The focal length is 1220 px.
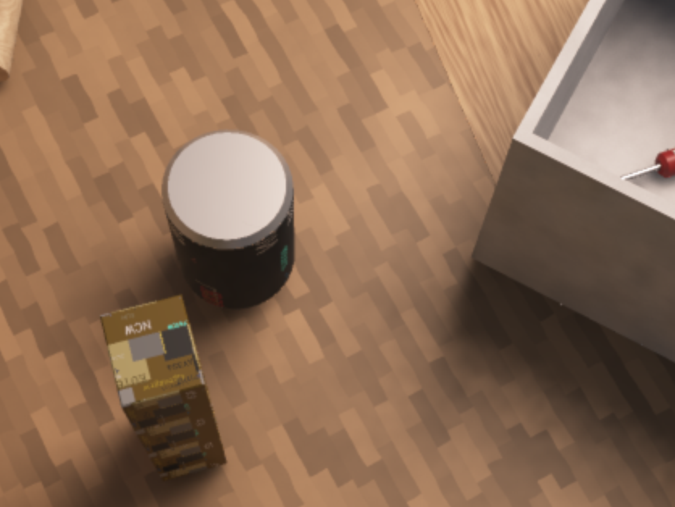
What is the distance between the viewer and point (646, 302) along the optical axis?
28.26 inches

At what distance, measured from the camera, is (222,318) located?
0.774m

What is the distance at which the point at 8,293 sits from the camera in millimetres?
777

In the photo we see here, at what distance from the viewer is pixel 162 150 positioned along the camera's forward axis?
0.816 m

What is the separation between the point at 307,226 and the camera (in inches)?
31.44

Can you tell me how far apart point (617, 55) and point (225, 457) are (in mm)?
390

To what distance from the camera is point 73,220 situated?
79.6cm

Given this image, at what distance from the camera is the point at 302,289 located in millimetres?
782

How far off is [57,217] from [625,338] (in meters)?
0.376

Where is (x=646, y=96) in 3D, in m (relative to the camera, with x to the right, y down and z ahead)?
(0.214, -0.109, 0.837)

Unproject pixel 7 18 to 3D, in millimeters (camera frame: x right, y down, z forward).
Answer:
(-219, -156, 823)

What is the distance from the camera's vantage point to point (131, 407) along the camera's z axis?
1.883 ft
